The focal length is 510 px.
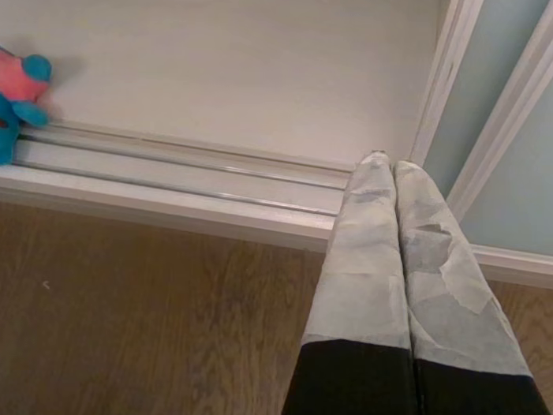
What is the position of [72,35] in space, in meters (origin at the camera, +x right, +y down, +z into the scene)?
(-0.293, -0.252, 0.778)

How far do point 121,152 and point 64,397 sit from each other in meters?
0.312

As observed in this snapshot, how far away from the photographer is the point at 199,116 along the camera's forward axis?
0.714 m

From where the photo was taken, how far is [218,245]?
0.715 metres

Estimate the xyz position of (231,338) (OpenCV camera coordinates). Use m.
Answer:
(-0.054, 0.168, 0.665)

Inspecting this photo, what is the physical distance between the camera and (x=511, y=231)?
0.547 metres

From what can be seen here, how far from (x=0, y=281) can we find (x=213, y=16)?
0.471 m

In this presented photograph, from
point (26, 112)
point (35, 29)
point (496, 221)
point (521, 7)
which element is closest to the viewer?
point (521, 7)

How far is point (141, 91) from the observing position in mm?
734

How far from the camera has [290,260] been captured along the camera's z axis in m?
0.700

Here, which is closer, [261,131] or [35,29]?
[261,131]

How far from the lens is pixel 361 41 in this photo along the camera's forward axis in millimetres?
749

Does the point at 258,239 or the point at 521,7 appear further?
the point at 258,239

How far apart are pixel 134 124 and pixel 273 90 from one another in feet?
0.636

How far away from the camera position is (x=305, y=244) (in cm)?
69.2

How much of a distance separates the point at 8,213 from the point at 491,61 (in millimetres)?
667

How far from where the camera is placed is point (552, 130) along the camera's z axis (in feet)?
1.225

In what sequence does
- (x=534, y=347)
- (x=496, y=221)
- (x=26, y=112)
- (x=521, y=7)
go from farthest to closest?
1. (x=26, y=112)
2. (x=534, y=347)
3. (x=496, y=221)
4. (x=521, y=7)

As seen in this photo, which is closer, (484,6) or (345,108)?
(484,6)

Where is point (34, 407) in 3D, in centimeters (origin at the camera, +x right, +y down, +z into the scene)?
(-28.7, 24.0, 65.2)

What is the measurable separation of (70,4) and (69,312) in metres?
0.454

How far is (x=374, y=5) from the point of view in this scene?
30.51 inches

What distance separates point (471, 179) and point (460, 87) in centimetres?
10.1
